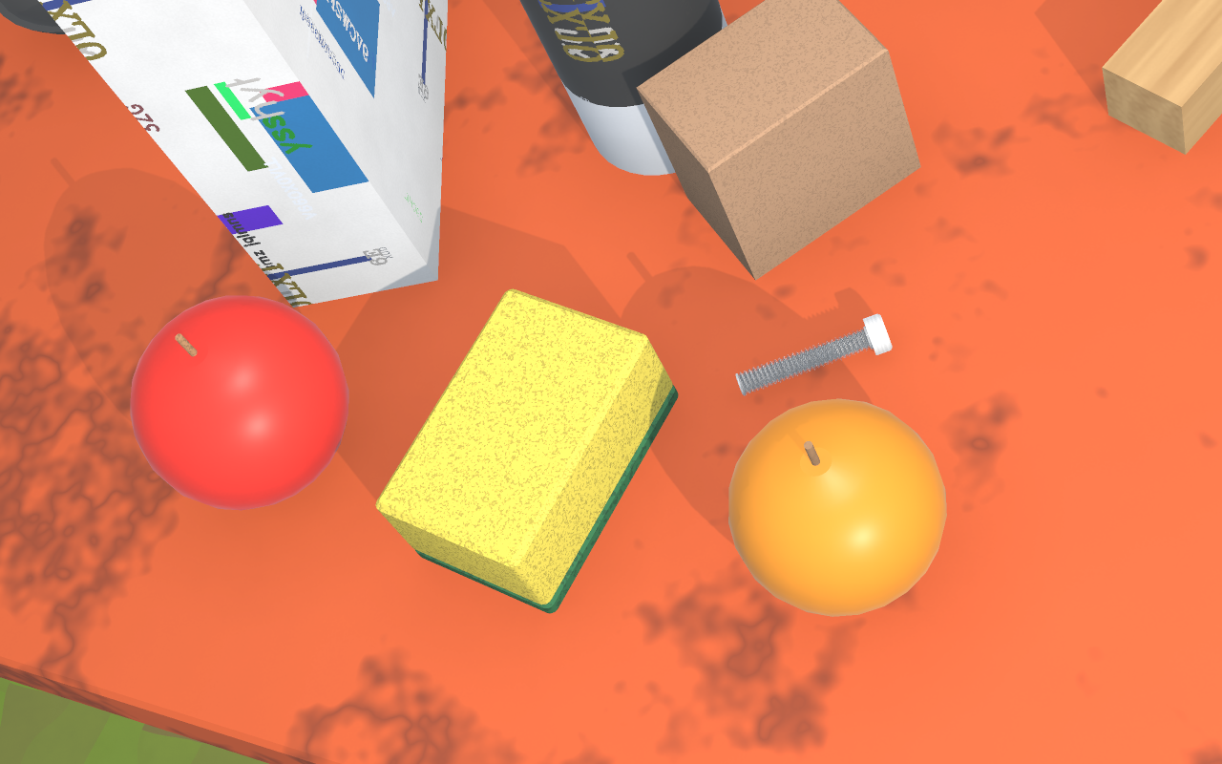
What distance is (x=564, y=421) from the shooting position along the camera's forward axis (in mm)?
595

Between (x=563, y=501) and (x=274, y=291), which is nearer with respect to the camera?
(x=563, y=501)

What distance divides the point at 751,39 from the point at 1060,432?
0.513 feet

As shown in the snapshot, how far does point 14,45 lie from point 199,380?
27.8cm

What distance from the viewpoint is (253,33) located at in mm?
572

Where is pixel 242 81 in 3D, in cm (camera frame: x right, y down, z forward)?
(-11.2, -9.2, 59.1)

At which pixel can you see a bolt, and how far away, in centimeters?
[818,355], 61.5 centimeters

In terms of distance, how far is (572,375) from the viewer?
0.602m

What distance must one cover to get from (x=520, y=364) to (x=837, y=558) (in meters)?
0.130

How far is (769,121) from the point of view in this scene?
596mm

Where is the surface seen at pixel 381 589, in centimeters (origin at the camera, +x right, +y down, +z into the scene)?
(-7.5, 6.8, 63.1)

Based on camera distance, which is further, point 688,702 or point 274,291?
point 274,291

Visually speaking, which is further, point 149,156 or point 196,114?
point 149,156

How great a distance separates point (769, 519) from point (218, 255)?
27.8 cm

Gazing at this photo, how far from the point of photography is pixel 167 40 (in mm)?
574

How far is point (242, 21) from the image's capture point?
56.8 centimetres

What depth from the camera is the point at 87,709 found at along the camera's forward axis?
60.84 inches

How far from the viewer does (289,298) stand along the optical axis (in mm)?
695
